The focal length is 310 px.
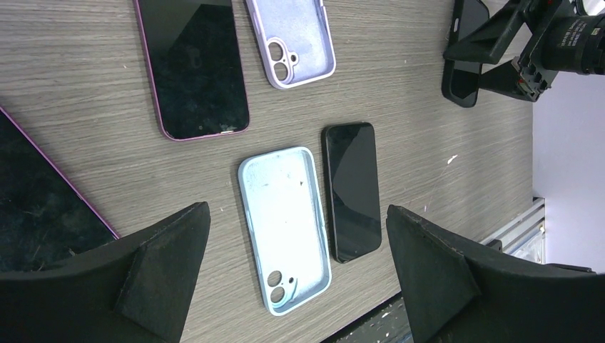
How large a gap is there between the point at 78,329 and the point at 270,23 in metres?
0.263

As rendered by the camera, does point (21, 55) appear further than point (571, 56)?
No

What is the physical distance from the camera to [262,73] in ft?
0.895

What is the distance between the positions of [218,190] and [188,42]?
11.7cm

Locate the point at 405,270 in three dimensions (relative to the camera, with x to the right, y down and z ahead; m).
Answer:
(0.040, 0.039, 0.121)

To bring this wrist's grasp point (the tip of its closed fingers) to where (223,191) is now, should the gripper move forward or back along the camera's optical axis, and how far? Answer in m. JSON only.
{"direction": "forward", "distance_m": 0.112}

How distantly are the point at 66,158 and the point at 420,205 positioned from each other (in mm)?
384

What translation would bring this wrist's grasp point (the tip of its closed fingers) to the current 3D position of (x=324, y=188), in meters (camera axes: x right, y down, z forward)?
(0.026, -0.002, 0.173)

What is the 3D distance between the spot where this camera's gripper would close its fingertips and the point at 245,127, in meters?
0.130

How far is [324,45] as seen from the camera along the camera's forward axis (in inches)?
11.91

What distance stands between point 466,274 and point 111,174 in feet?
0.736

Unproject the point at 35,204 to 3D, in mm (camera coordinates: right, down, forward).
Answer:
(-164, 20, 187)

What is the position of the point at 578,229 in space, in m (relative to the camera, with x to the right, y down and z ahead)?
(0.555, 0.116, 0.614)

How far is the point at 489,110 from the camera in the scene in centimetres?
49.8

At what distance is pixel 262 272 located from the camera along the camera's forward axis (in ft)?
0.900

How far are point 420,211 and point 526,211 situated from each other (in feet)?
1.150

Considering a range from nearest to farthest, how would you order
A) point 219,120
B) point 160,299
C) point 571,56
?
point 160,299 < point 219,120 < point 571,56

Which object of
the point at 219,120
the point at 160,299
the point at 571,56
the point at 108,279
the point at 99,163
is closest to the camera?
the point at 108,279

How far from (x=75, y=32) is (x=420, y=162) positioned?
377 mm

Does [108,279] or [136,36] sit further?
[136,36]

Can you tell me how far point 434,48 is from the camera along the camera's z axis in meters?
0.406

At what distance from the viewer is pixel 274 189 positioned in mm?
285

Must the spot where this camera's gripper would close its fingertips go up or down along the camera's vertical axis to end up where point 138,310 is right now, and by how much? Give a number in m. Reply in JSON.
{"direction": "down", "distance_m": 0.020}

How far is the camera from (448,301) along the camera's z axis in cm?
8.6

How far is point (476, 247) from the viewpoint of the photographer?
0.089 meters

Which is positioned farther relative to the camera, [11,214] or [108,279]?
[11,214]

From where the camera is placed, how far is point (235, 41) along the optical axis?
24.9 cm
